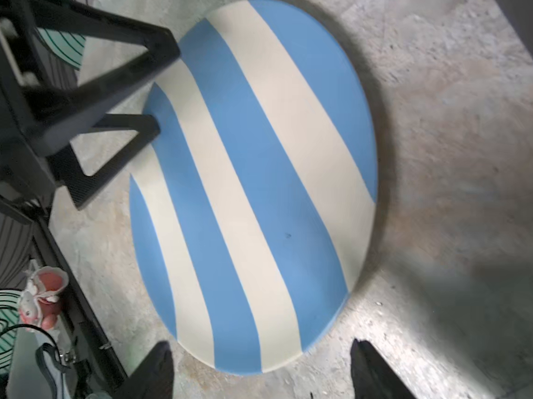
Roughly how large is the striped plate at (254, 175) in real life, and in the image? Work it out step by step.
True span ≈ 19.4 cm
Edges: (238, 0), (269, 371)
Span in pixels = √((269 − 238)² + (371 − 0)²) = 372 px
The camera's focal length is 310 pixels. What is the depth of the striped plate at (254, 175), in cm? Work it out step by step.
Depth = focal length × true span / span in pixels = 310 × 19.4 / 372 = 16.2 cm
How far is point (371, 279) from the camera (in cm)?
13.6
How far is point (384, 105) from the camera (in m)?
0.136
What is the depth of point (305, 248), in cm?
15.0
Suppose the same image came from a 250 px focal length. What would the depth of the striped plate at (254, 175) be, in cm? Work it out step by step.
Depth = focal length × true span / span in pixels = 250 × 19.4 / 372 = 13.0 cm
